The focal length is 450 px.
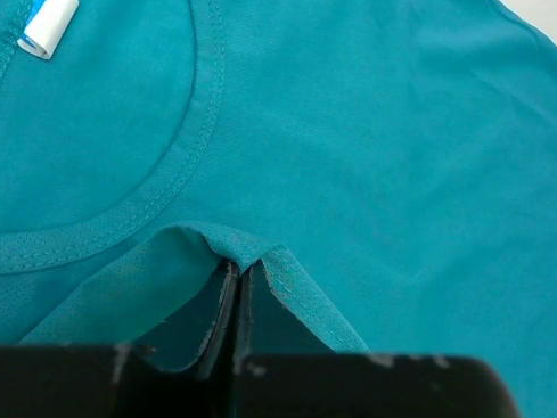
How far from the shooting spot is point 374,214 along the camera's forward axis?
0.252 metres

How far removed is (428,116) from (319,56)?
91 millimetres

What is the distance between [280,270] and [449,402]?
121 millimetres

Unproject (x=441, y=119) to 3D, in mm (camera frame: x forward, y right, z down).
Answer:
(300, 107, -59)

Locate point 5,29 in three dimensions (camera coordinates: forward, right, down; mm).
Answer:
(159, -100, -66)

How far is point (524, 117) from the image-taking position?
1.195ft

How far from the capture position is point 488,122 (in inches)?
13.08

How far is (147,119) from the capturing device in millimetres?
187

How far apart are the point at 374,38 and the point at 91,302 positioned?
0.216 m

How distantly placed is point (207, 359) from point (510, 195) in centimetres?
32.6

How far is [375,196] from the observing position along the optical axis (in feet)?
0.836

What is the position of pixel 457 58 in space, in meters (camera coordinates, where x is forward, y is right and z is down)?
(0.319, 0.125, -0.106)

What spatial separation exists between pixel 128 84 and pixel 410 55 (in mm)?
186

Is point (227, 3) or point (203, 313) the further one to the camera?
point (227, 3)

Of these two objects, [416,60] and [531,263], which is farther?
[531,263]

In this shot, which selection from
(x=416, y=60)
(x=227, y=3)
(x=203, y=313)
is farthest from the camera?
(x=416, y=60)

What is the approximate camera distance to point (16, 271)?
15.0 cm

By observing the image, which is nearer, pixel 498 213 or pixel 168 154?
pixel 168 154

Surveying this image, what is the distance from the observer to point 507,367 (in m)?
0.306

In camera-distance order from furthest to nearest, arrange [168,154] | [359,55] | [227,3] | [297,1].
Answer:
[359,55]
[297,1]
[227,3]
[168,154]

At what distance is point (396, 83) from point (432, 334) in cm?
15.2

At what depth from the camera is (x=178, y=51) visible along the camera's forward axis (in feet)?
0.654

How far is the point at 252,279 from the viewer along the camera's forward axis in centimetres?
11.8
